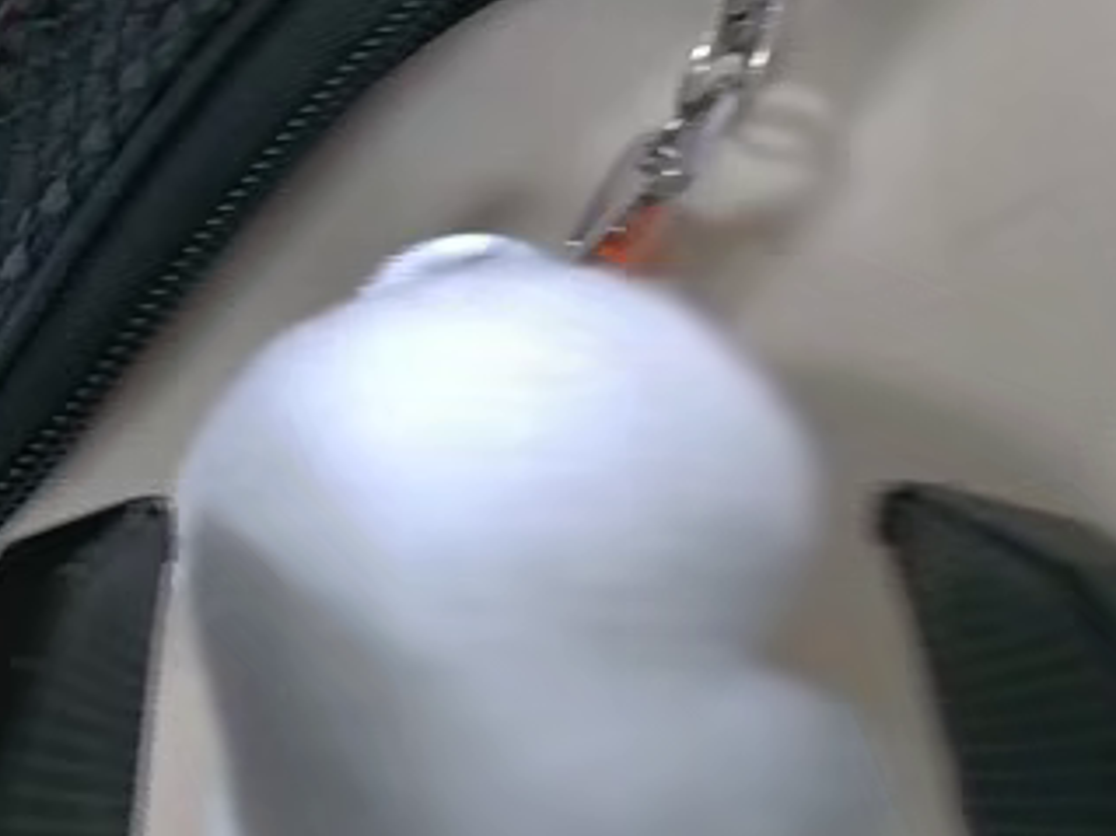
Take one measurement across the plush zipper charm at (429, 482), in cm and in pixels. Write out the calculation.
Physical span ≈ 4.9 cm
Opposite edges: (180, 498), (812, 459)
Apparent span = √((812 - 180)² + (498 - 459)²) = 633 px
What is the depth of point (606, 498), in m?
0.091
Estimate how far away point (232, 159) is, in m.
0.126
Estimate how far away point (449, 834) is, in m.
0.089
